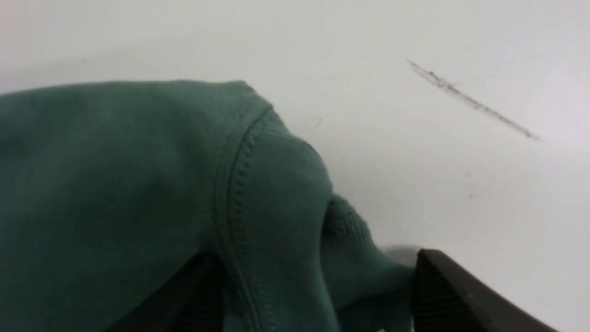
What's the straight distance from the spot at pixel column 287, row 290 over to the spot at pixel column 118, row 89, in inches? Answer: ~3 inches
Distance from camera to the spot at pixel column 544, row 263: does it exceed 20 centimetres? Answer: Nope
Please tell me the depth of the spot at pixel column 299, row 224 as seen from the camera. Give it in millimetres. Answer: Roughly 105 millimetres from the viewpoint.
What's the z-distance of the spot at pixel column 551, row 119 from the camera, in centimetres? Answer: Its depth is about 11 centimetres.
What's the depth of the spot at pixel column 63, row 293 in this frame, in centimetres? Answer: 12 centimetres from the camera.
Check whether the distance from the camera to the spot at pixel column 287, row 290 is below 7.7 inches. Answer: Yep
